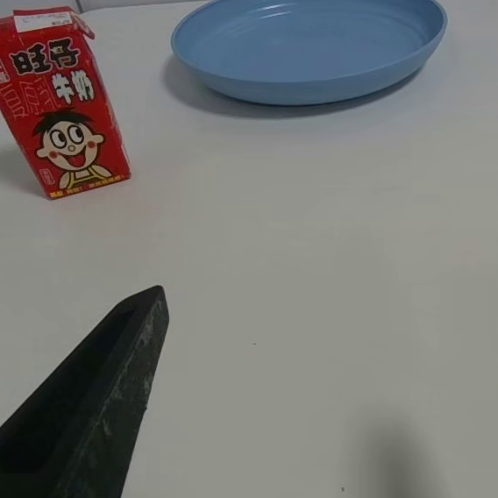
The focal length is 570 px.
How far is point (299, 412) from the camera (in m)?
0.209
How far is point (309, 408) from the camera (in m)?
0.210
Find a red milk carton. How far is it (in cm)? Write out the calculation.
Pixel: (53, 106)
Edges: (2, 113), (104, 86)
Size in pixels = sqrt((104 - 2)**2 + (113 - 86)**2) = 106 px
Actual size ~ 5.2 cm
Distance from the camera = focal length * actual size / size in pixels = 570 * 5.2 / 106 = 28.0 cm
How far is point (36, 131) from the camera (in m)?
0.292
